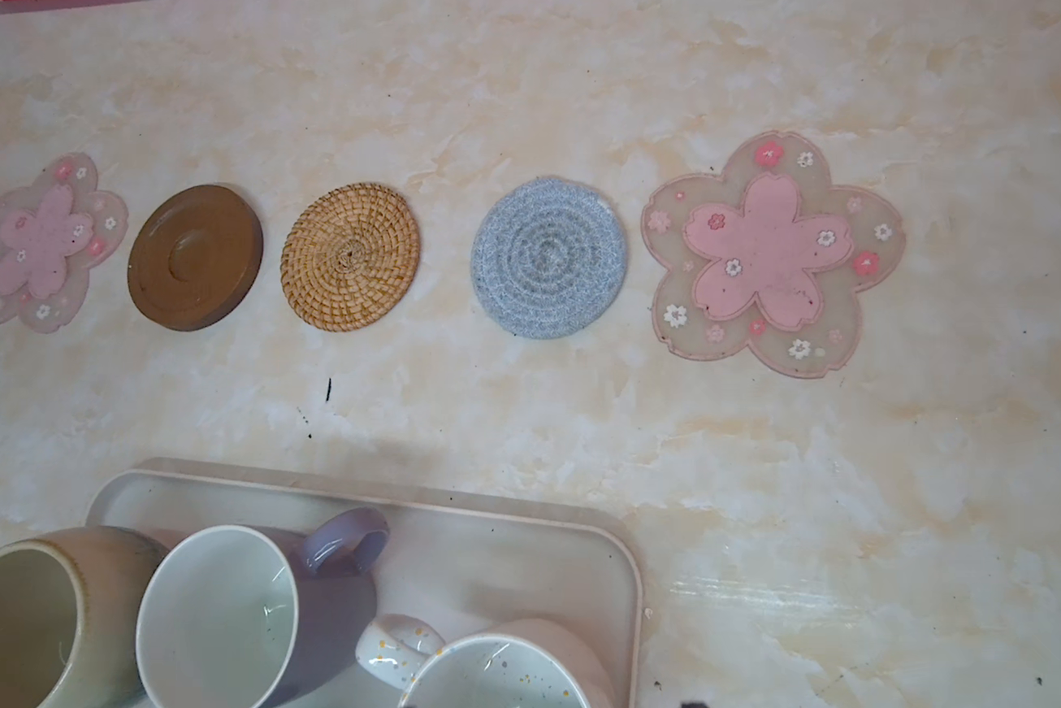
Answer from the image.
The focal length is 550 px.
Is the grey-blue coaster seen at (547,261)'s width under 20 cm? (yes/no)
Yes
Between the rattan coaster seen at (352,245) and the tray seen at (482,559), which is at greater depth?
The rattan coaster
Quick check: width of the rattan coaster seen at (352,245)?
10.8 cm
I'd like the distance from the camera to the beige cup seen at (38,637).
30.7 cm
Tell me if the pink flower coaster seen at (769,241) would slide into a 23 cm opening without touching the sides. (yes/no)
Yes
